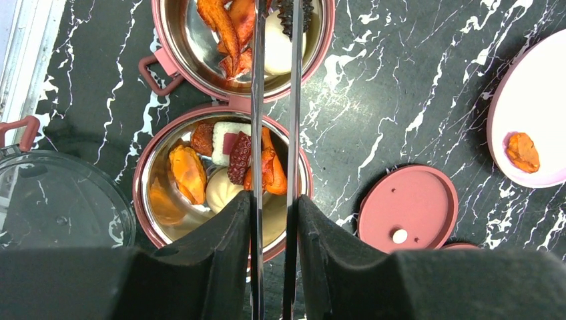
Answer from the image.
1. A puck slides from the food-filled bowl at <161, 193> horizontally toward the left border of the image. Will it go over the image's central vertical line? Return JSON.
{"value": "no"}
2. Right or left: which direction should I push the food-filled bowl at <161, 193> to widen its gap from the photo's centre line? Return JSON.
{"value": "left"}
